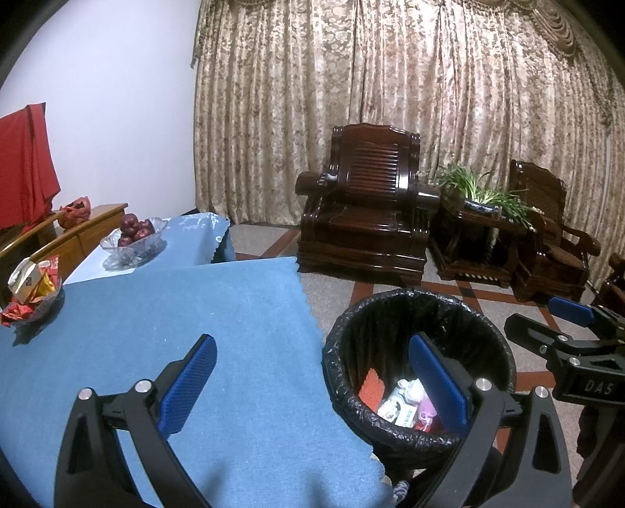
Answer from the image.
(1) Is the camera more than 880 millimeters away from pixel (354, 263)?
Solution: Yes
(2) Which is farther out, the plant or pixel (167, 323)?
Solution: plant
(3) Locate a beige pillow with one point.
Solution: Not in this picture
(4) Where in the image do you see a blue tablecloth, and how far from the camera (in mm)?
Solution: (156, 335), 378 millimeters
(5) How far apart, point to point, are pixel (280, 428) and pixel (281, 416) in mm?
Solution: 18
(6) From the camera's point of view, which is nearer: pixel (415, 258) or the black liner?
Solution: black liner
